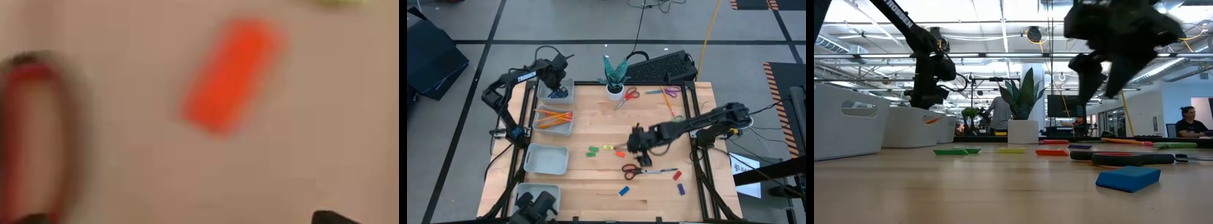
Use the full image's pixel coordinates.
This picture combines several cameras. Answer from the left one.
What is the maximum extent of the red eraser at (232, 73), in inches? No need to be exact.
roughly 2 in

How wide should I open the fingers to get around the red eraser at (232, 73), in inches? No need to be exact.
roughly 1 in

